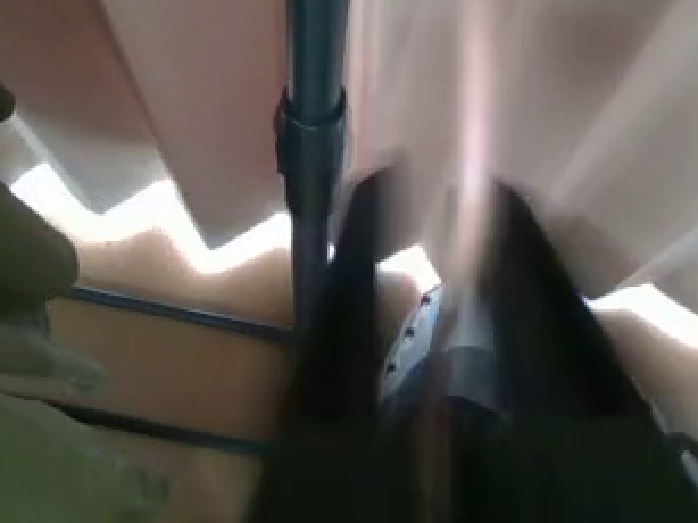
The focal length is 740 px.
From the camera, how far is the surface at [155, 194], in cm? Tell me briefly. Along the camera's viewing axis, the surface at [155, 194] is 100.1 cm out.
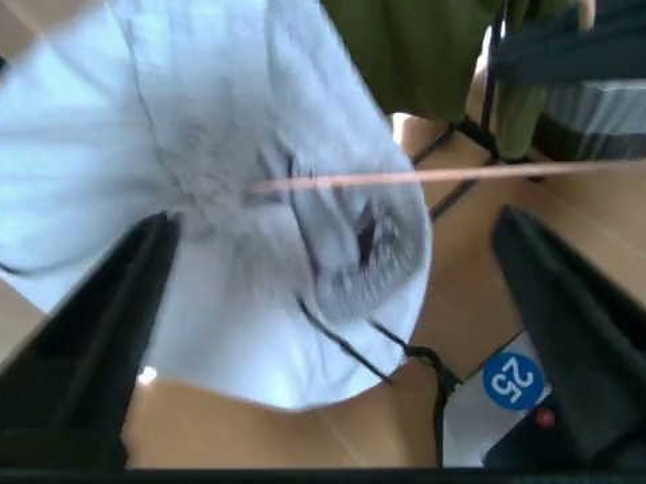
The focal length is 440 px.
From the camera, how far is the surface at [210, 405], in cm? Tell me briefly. Along the camera's viewing axis, the surface at [210, 405] is 116.9 cm out.
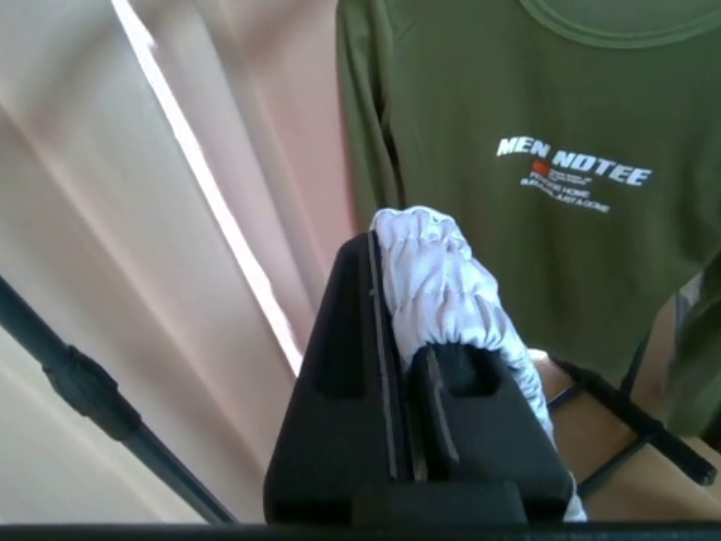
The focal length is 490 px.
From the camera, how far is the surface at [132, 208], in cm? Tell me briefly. Along the camera's viewing axis, the surface at [132, 208] is 48.5 cm out.
